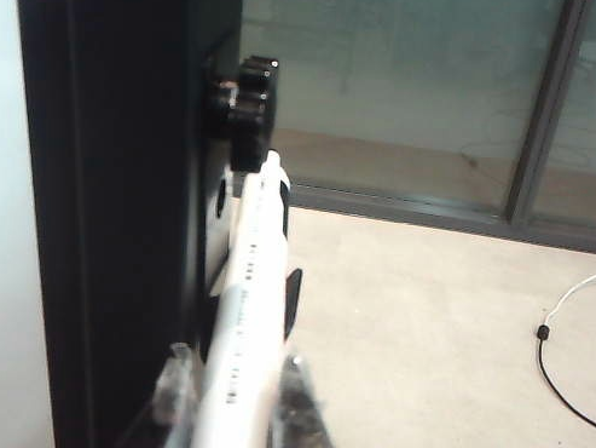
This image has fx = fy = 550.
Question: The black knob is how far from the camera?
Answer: 0.101 meters

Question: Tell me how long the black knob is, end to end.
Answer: 0.021 meters

